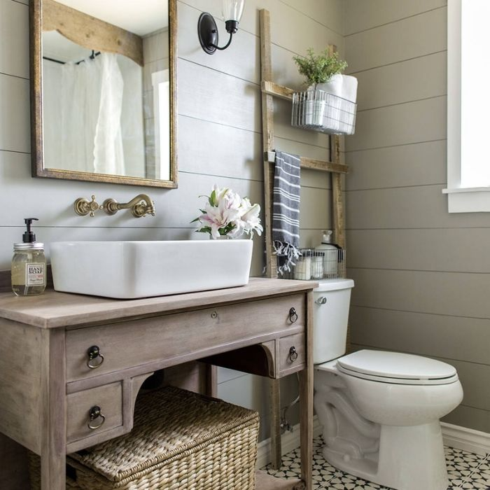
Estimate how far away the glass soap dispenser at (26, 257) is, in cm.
125.4
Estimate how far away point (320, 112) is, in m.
2.199
